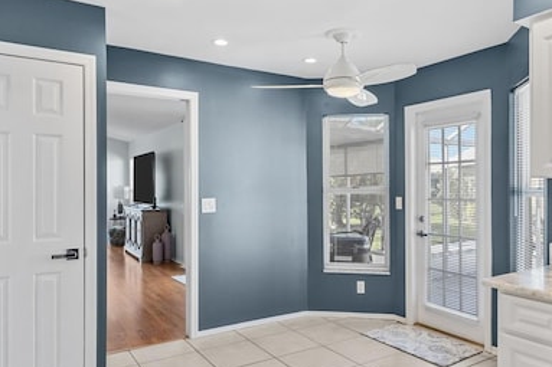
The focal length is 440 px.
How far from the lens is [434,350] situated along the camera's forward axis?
138 inches

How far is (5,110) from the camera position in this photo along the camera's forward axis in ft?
8.37

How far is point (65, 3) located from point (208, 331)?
110 inches

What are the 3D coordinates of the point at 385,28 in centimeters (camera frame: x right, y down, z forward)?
(79, -111, 314)

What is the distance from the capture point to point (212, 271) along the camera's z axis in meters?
4.02

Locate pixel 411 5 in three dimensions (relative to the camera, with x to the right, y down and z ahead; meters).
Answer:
(0.86, -1.12, 2.75)

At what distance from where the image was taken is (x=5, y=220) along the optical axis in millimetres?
2550

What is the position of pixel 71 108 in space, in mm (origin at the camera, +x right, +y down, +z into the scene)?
(-1220, -448, 2726)

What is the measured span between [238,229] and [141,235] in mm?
4184

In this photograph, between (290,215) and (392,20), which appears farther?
(290,215)

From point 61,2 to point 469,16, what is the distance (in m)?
2.58

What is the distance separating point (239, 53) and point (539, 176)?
256cm

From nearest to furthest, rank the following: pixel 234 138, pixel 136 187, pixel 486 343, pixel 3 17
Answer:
pixel 3 17 < pixel 486 343 < pixel 234 138 < pixel 136 187

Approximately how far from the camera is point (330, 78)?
2973mm

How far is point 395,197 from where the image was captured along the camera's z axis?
4.34 metres

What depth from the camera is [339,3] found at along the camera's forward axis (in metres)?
2.74

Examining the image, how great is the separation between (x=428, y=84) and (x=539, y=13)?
2027mm

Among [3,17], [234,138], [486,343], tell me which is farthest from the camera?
[234,138]

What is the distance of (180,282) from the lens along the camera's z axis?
614 cm

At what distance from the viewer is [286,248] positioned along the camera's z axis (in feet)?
14.5

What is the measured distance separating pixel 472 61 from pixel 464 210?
1292mm

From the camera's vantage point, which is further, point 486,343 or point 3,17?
point 486,343

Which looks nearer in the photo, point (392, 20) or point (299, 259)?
point (392, 20)
